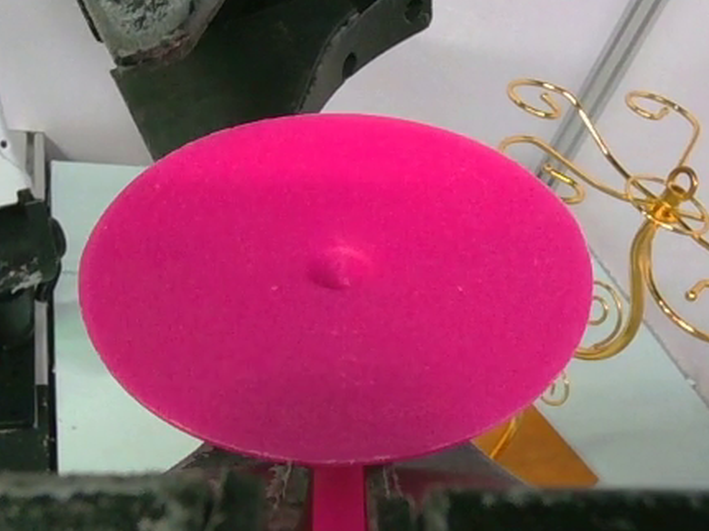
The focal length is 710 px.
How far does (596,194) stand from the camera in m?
1.03

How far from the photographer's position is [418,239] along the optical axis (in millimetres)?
105

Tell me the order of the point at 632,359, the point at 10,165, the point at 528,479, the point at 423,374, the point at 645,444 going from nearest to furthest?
the point at 423,374 < the point at 10,165 < the point at 528,479 < the point at 645,444 < the point at 632,359

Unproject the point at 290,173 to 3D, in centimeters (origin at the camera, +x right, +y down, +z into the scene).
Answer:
(-1.1, -1.5, 11.6)

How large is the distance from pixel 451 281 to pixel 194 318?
3.5 cm

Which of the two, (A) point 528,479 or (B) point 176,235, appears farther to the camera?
(A) point 528,479

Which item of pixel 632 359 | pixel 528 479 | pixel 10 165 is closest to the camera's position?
pixel 10 165

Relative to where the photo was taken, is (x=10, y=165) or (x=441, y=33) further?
(x=441, y=33)

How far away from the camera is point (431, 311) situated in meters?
0.09

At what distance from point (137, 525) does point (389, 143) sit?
0.10m

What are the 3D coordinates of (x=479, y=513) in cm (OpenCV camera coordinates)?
(0.6, 1.2, 3.5)

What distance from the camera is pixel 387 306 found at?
0.10 meters

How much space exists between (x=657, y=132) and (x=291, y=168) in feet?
3.02

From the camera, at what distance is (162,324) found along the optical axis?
0.299ft

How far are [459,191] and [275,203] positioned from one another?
0.096ft

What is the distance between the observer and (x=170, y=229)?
0.10 metres

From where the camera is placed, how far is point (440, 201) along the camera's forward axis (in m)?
0.11

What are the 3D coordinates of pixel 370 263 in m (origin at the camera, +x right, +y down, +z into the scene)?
(0.002, 0.000, 0.101)

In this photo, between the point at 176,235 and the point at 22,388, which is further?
the point at 22,388

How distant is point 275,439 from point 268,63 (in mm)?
132

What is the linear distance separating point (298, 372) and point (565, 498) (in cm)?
5.6

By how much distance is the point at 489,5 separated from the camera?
0.88 m

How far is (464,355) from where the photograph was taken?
3.51 inches
